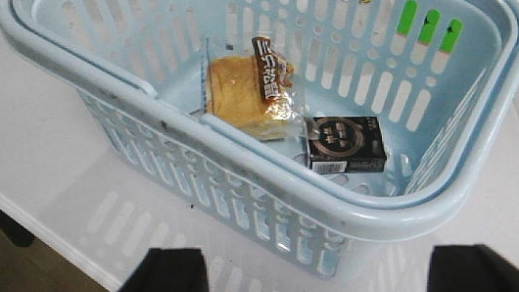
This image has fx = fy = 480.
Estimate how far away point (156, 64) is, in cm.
45.4
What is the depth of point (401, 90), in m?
0.456
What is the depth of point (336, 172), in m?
0.449
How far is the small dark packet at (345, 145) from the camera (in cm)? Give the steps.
Actual span ≈ 6.9 cm
Opposite edges: (307, 145), (382, 145)
Span in the image = 382 − 307 = 75 px
Depth = focal length × actual span / span in the image = 480 × 6.9 / 75 = 44.2 cm
